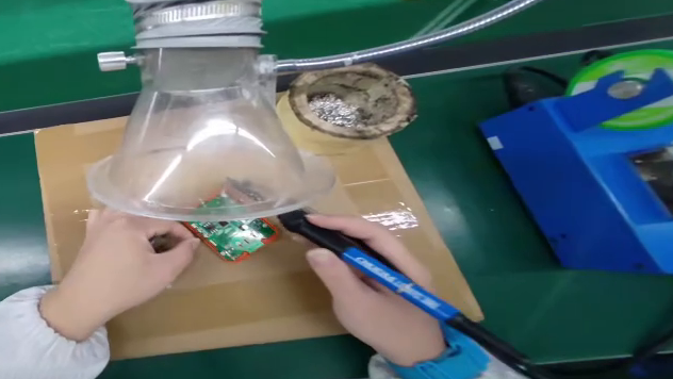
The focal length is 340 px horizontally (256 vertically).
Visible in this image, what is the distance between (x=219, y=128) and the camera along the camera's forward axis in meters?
0.215

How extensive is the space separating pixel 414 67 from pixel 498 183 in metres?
0.219

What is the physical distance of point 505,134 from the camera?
45.1 centimetres

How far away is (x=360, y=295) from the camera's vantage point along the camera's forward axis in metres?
0.293

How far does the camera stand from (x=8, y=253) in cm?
32.6

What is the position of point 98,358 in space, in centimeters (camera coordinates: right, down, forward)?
(-15.4, 16.7, 21.5)

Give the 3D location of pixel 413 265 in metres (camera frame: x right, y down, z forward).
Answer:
(0.043, 0.067, 0.300)

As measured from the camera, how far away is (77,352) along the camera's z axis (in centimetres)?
19.9

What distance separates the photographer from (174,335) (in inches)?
11.74

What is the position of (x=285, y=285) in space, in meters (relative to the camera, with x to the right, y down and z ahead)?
(-0.043, 0.115, 0.344)

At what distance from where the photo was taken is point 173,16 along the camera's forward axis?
0.555 feet

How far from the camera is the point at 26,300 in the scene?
20.0cm

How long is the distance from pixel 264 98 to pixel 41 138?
0.821ft

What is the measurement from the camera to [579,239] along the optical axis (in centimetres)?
44.1
